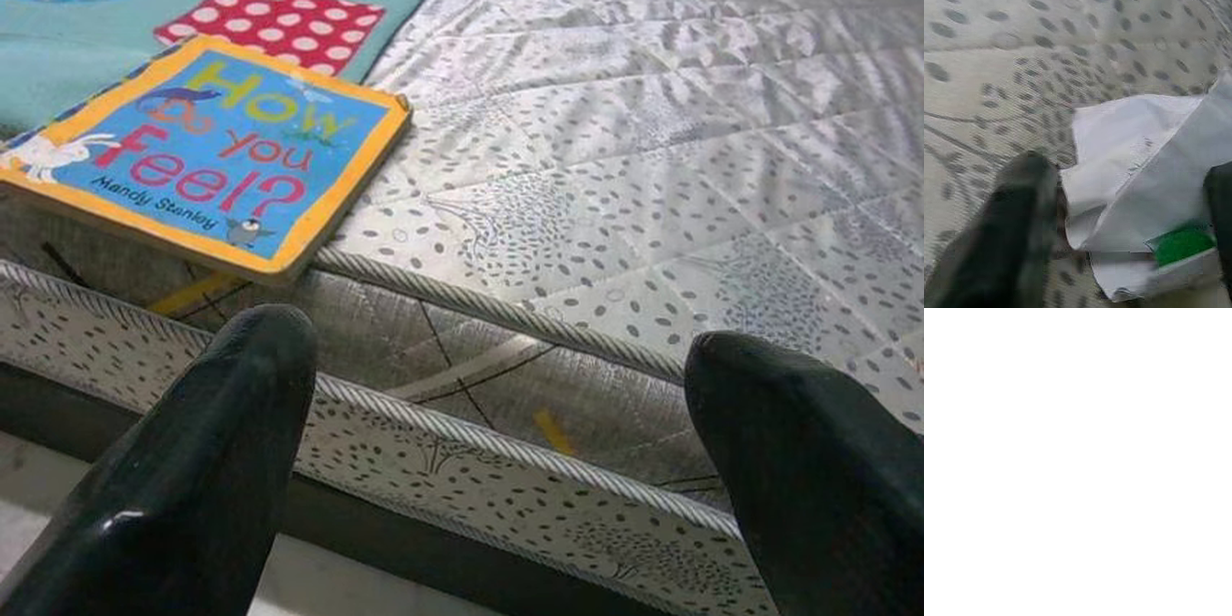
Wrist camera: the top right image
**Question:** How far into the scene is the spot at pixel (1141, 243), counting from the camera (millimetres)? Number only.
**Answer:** 110

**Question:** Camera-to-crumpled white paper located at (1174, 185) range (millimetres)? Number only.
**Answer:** 100

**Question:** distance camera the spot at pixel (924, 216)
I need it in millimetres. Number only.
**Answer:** 98

